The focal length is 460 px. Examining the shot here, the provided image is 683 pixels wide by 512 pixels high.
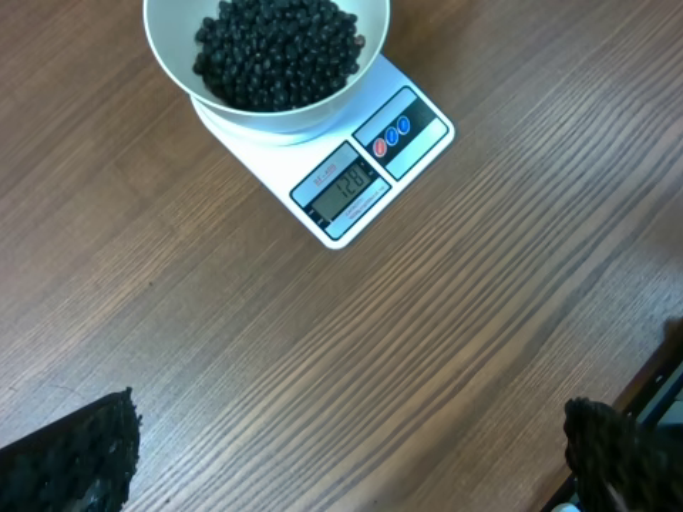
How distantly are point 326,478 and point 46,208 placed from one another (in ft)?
1.045

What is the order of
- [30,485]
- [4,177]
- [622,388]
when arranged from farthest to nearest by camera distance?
[4,177] > [622,388] > [30,485]

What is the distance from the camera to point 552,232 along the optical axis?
1.286ft

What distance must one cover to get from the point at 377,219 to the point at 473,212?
3.27 inches

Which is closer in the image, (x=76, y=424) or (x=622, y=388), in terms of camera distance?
(x=76, y=424)

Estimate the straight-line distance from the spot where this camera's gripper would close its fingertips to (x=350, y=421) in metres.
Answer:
0.287

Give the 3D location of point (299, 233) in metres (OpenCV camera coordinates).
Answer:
(-0.035, -0.018, 0.390)

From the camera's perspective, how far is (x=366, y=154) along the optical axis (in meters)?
0.382

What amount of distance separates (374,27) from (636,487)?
343 millimetres

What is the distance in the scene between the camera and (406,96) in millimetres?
389

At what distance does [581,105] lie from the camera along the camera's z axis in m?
0.412

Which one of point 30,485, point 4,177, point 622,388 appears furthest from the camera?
point 4,177

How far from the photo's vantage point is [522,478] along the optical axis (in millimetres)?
358

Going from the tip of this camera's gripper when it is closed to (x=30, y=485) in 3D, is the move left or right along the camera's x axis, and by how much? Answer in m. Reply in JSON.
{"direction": "left", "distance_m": 0.049}

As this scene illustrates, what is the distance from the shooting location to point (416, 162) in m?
0.384

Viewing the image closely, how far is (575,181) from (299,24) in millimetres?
269

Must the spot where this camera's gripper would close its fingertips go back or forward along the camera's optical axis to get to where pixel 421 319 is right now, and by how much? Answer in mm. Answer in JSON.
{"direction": "forward", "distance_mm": 284}

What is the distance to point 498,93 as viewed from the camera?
1.359 feet

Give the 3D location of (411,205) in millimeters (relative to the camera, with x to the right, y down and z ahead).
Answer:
(61, -43, 395)

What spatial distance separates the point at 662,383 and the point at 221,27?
46.0 cm

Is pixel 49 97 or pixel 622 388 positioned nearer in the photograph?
pixel 622 388

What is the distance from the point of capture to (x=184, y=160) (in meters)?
0.401

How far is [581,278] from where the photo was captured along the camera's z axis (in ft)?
1.264

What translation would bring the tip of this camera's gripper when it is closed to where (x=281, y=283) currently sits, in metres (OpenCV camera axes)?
(-0.053, -0.011, 0.288)

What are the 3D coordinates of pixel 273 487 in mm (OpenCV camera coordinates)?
(-52, 178, 356)

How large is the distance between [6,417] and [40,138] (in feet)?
0.750
